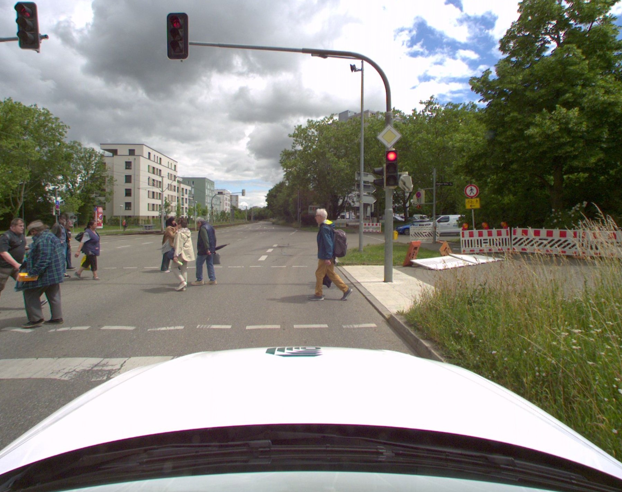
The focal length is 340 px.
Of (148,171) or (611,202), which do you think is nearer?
(611,202)

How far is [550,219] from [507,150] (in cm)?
340

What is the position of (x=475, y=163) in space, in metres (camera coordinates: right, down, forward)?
(7.52, -3.78, 15.85)

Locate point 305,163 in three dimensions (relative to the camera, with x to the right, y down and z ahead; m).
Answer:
(-0.83, -10.60, 43.32)

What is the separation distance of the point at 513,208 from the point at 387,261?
1077 cm

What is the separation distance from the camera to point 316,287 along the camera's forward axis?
672 cm

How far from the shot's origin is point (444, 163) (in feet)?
114

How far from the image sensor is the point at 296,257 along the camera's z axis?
13405mm

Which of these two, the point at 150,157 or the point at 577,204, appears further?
the point at 150,157

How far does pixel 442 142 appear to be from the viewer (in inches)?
1227

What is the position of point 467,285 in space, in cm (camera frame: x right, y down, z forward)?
(209, 52, 478)

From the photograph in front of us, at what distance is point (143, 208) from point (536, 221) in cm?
7195

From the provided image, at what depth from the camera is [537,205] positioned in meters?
16.5

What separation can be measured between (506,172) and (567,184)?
10.9ft

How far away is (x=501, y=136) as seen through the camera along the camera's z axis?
1485 cm

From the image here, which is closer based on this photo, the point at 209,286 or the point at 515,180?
the point at 209,286

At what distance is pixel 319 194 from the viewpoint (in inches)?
1939

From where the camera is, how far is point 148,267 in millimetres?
10808

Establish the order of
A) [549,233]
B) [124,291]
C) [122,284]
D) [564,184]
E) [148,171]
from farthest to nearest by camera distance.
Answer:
[148,171]
[564,184]
[549,233]
[122,284]
[124,291]

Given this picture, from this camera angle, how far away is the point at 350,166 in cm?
4345

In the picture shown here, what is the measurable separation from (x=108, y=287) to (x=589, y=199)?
65.5 feet

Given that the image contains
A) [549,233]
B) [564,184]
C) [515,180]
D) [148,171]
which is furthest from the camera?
[148,171]

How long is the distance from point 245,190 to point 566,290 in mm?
51154
